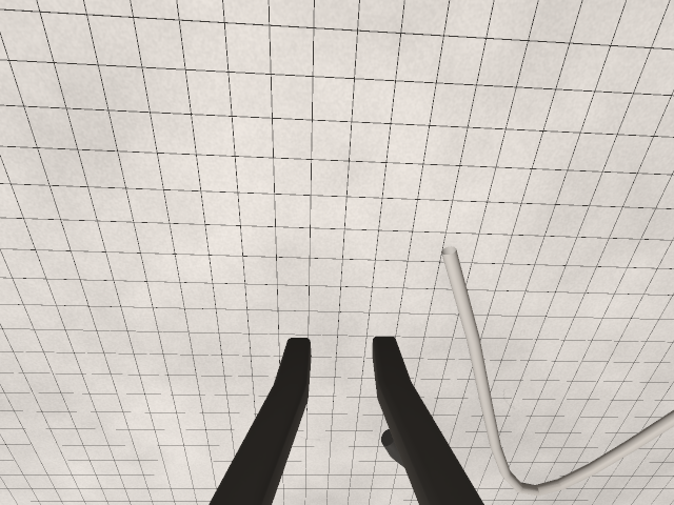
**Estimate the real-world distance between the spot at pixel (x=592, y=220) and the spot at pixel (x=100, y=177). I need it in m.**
0.134 m

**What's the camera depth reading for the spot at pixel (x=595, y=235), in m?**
0.109 m

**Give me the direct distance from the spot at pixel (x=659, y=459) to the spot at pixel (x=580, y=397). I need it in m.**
0.062 m

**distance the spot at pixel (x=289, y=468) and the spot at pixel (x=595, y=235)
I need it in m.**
0.143 m

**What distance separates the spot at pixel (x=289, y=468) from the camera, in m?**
0.158 m

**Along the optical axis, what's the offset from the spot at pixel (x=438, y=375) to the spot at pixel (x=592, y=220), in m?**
-0.027 m

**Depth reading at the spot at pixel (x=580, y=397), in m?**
0.142 m

